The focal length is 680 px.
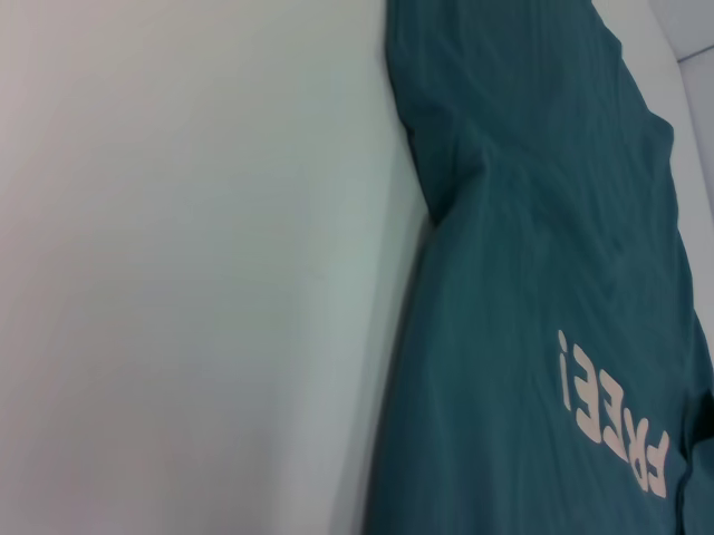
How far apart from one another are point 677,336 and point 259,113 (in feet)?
1.649

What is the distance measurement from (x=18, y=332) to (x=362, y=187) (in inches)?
5.98

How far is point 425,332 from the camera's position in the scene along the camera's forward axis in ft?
0.841

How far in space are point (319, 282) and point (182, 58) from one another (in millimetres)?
83

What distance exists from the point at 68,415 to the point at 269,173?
10.6 cm

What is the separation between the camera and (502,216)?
343 mm

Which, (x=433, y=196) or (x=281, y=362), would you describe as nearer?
(x=281, y=362)

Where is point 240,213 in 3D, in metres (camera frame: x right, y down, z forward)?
(-0.034, -0.018, 0.209)

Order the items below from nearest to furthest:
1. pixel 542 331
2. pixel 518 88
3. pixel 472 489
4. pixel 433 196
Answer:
pixel 472 489
pixel 433 196
pixel 542 331
pixel 518 88

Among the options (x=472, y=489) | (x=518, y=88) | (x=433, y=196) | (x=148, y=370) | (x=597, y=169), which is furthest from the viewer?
(x=597, y=169)

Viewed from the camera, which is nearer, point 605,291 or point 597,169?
point 605,291

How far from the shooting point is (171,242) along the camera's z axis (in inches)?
7.26

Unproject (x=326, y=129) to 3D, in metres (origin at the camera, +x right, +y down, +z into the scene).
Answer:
(-0.009, -0.055, 0.260)

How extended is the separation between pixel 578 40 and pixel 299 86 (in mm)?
443

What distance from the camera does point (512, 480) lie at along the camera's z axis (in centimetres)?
29.1

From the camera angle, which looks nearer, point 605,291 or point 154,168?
point 154,168

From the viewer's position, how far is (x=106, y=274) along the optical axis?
0.544ft

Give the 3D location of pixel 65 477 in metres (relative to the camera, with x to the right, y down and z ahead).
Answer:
(-0.060, 0.043, 0.145)

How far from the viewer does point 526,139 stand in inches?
16.54

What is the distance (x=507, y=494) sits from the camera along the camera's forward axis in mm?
281

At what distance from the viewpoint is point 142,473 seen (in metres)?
0.159

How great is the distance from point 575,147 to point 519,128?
0.383 feet

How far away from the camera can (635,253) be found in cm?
57.1
